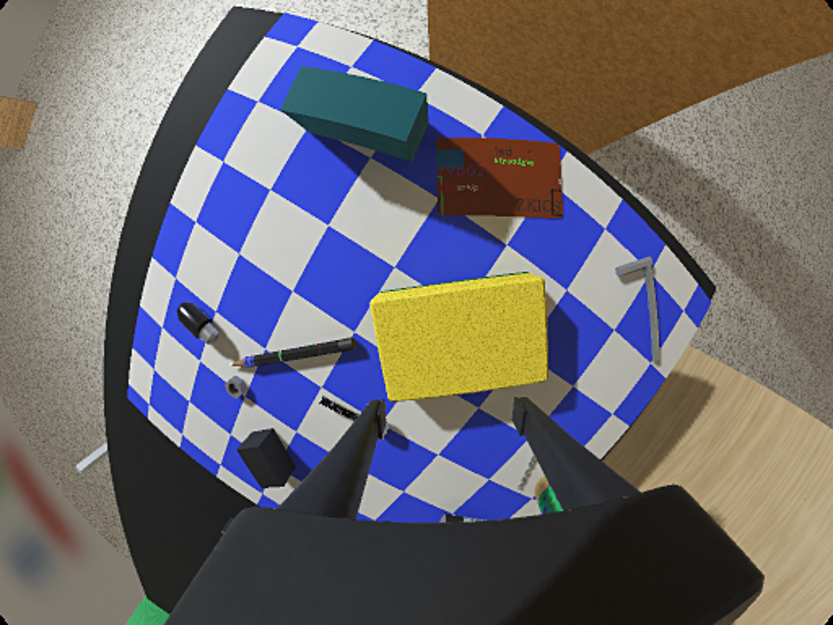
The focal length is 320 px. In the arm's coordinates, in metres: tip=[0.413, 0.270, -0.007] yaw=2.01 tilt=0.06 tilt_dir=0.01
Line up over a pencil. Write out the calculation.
Pencil: at (298, 354)
Spot straight below the gripper: (445, 358)
Gap right in the image ≈ -0.104 m
Gap up in the image ≈ -0.008 m
Image right, in the arm's axes = (cos(yaw), sin(yaw)) = (cos(2.01), sin(2.01)) = (-0.425, 0.905)
Image up, in the arm's axes = (-sin(yaw), cos(yaw)) = (-0.905, -0.425)
Move = gap right × image right + gap up × image up = -0.104 × (-0.425, 0.905) + (-0.008) × (-0.905, -0.425) = (0.051, -0.091) m
Target = tip + move = (0.413, 0.270) + (0.051, -0.091) = (0.464, 0.179) m
Length of the move = √(0.051² + (-0.091)²) = 0.104 m
Lined up before the move (within 0.02 m)? 0.104 ≥ 0.02, so no
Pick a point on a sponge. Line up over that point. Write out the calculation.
Sponge: at (462, 336)
Spot straight below the gripper: (445, 358)
Gap right in the image ≈ 0.010 m
Gap up in the image ≈ 0.014 m
Image right, in the arm's axes = (cos(yaw), sin(yaw)) = (cos(2.01), sin(2.01)) = (-0.425, 0.905)
Image up, in the arm's axes = (-sin(yaw), cos(yaw)) = (-0.905, -0.425)
Move = gap right × image right + gap up × image up = 0.010 × (-0.425, 0.905) + 0.014 × (-0.905, -0.425) = (-0.017, 0.003) m
Target = tip + move = (0.413, 0.270) + (-0.017, 0.003) = (0.396, 0.273) m
Length of the move = √((-0.017)² + 0.003²) = 0.017 m
Lined up before the move (within 0.02 m)? 0.017 < 0.02, so yes
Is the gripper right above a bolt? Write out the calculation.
Bolt: at (344, 410)
Spot straight below the gripper: (445, 358)
Gap right in the image ≈ -0.073 m
Gap up in the image ≈ -0.053 m
Image right, in the arm's axes = (cos(yaw), sin(yaw)) = (cos(2.01), sin(2.01)) = (-0.425, 0.905)
Image up, in the arm's axes = (-sin(yaw), cos(yaw)) = (-0.905, -0.425)
Move = gap right × image right + gap up × image up = -0.073 × (-0.425, 0.905) + (-0.053) × (-0.905, -0.425) = (0.079, -0.044) m
Target = tip + move = (0.413, 0.270) + (0.079, -0.044) = (0.492, 0.226) m
Length of the move = √(0.079² + (-0.044)²) = 0.090 m
Lined up (within 0.02 m)? 0.090 ≥ 0.02, so no
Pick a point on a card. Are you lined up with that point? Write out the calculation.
Card: at (498, 178)
Spot straight below the gripper: (445, 358)
Gap right in the image ≈ 0.036 m
Gap up in the image ≈ 0.112 m
Image right, in the arm's axes = (cos(yaw), sin(yaw)) = (cos(2.01), sin(2.01)) = (-0.425, 0.905)
Image up, in the arm's axes = (-sin(yaw), cos(yaw)) = (-0.905, -0.425)
Move = gap right × image right + gap up × image up = 0.036 × (-0.425, 0.905) + 0.112 × (-0.905, -0.425) = (-0.117, -0.015) m
Target = tip + move = (0.413, 0.270) + (-0.117, -0.015) = (0.296, 0.255) m
Length of the move = √((-0.117)² + (-0.015)²) = 0.118 m
Lined up (within 0.02 m)? 0.118 ≥ 0.02, so no
